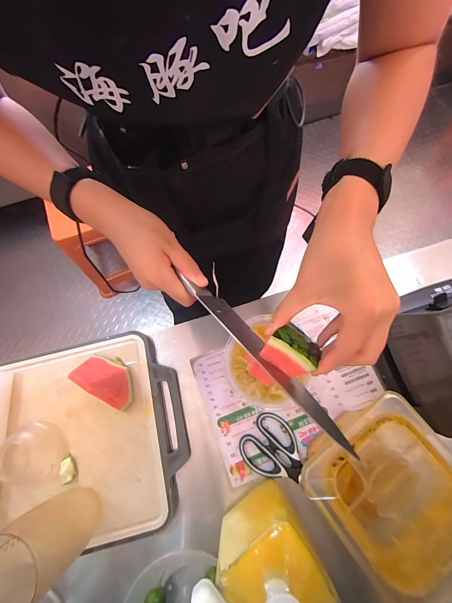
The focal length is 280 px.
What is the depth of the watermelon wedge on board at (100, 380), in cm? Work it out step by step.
Edge pixels: (71, 371), (130, 405)
Actual size ≈ 10.3 cm
Size in the image = √((130 - 71)² + (405 - 371)²) = 68 px
Distance from the camera = focal length × actual size / size in the image = 280 × 10.3 / 68 = 42.4 cm
